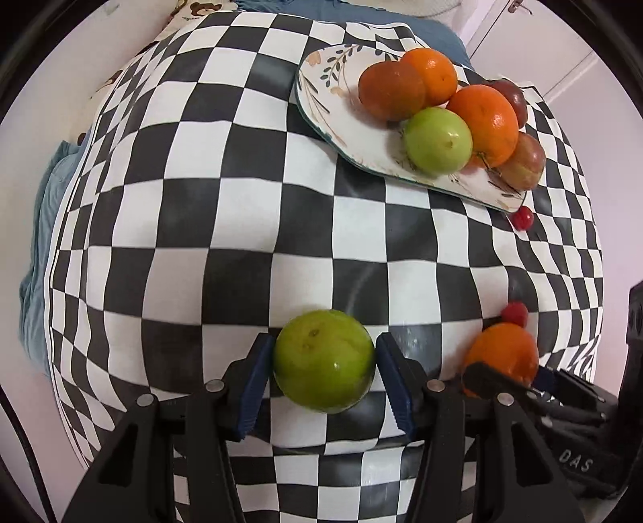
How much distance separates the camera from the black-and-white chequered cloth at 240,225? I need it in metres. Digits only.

0.134

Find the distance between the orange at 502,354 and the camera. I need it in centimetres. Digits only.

11.6

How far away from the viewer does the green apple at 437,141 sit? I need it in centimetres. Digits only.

13.6

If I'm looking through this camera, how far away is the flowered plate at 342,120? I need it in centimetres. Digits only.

17.1

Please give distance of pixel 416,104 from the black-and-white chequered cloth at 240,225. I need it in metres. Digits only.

0.153

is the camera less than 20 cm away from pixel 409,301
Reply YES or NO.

YES

